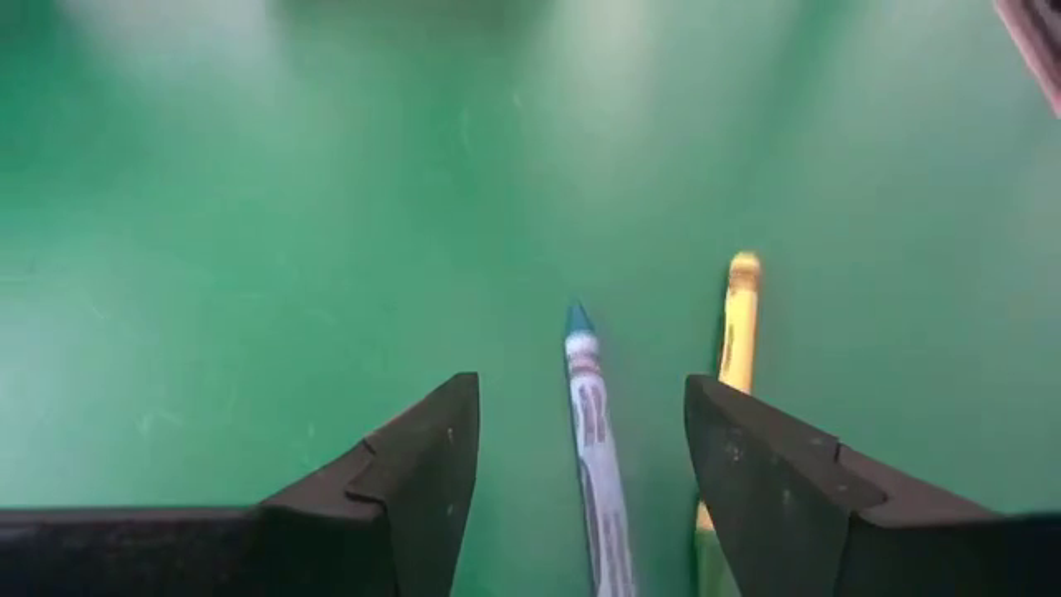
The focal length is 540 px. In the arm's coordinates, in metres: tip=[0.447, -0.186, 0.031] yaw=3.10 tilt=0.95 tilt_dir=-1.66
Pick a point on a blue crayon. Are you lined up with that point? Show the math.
Blue crayon: pixel (594, 440)
Going straight down, the gripper lands at: (572, 436)
Offset right in the image ~ 0.005 m
Offset up in the image ~ -0.002 m
Image right, in the arm's axes = (cos(yaw), sin(yaw)) = (cos(3.10), sin(3.10)) = (-0.999, 0.042)
Image up, in the arm's axes = (-sin(yaw), cos(yaw)) = (-0.042, -0.999)
Move = offset right * image right + offset up * image up = 0.005 * (-0.999, 0.042) + (-0.002) * (-0.042, -0.999) = (-0.005, 0.002) m
Goal = tip + move = (0.447, -0.186) + (-0.005, 0.002) = (0.442, -0.184) m
Distance to move = sqrt((-0.005)**2 + 0.002**2) = 0.005 m
Lined up (within 0.02 m)? 0.005 < 0.02, so yes
